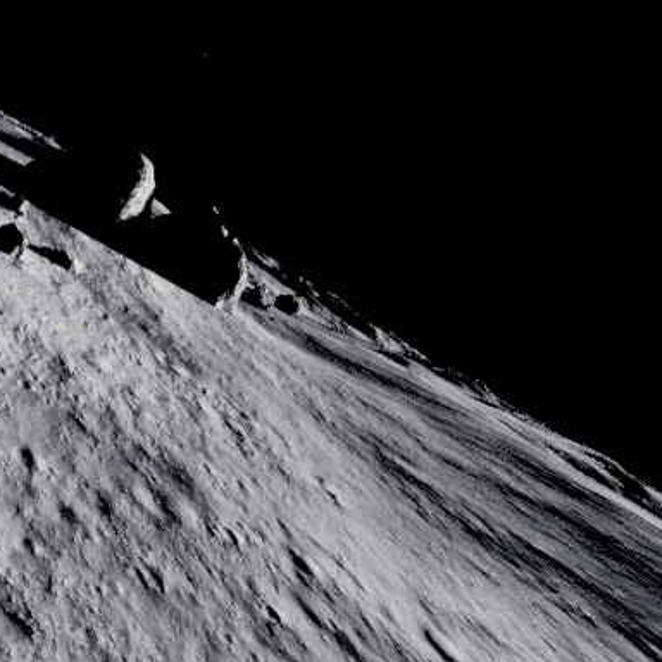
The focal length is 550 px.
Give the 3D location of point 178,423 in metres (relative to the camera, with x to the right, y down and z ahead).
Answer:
(-5.80, 3.50, 20.12)

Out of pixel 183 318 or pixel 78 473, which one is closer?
pixel 78 473

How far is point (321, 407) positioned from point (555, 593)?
16.8 m

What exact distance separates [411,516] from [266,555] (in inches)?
549

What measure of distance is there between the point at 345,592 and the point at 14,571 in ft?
33.7

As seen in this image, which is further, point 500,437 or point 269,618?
point 500,437

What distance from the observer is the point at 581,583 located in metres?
33.4

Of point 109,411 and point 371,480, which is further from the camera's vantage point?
point 371,480

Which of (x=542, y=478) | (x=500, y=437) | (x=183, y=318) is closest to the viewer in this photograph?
(x=183, y=318)

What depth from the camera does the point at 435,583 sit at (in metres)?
21.6

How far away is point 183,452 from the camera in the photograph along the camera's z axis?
59.2 ft

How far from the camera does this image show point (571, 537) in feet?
140

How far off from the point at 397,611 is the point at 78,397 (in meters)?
11.9

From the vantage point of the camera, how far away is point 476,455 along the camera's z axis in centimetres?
5536

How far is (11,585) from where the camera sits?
8.50m

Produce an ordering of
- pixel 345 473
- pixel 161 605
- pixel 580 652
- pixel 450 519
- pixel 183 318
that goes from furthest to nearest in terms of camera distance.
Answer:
pixel 183 318 → pixel 450 519 → pixel 345 473 → pixel 580 652 → pixel 161 605

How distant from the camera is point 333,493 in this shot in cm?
2425

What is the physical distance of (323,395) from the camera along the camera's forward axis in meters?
43.0

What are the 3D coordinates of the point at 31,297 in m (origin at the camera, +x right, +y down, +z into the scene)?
(-12.04, -1.31, 20.63)

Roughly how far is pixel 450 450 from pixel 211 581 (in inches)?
1617

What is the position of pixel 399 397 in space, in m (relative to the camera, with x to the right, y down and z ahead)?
(9.00, 9.47, 80.21)

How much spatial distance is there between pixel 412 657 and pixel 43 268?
21812mm

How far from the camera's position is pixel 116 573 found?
34.6 ft
